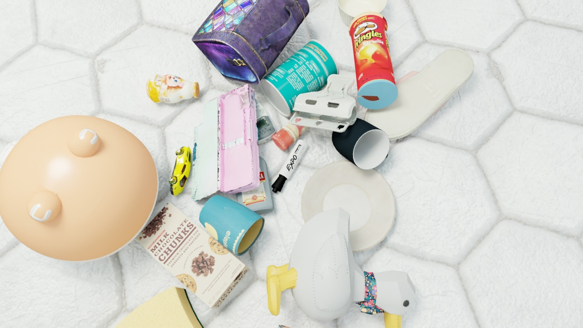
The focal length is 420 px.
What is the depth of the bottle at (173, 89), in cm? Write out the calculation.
Edges: (147, 89), (199, 89)
Actual span across the line of sight ≈ 11.6 cm
Apparent span = 199 − 147 = 52 px
Depth = focal length × actual span ÷ apparent span = 420 × 11.6 ÷ 52 = 93.7 cm
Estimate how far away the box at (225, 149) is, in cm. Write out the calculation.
Edges: (233, 89), (235, 193)
Actual span across the line of sight ≈ 21.5 cm
Apparent span = √((235 − 233)² + (193 − 89)²) = 104 px
Depth = focal length × actual span ÷ apparent span = 420 × 21.5 ÷ 104 = 86.8 cm
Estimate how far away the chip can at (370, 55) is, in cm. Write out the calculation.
Edges: (368, 12), (379, 109)
Actual span across the line of sight ≈ 20.8 cm
Apparent span = √((379 − 368)² + (109 − 12)²) = 98 px
Depth = focal length × actual span ÷ apparent span = 420 × 20.8 ÷ 98 = 89.1 cm
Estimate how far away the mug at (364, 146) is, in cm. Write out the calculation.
Edges: (333, 132), (379, 165)
Actual span across the line of sight ≈ 11.6 cm
Apparent span = √((379 − 333)² + (165 − 132)²) = 57 px
Depth = focal length × actual span ÷ apparent span = 420 × 11.6 ÷ 57 = 85.5 cm
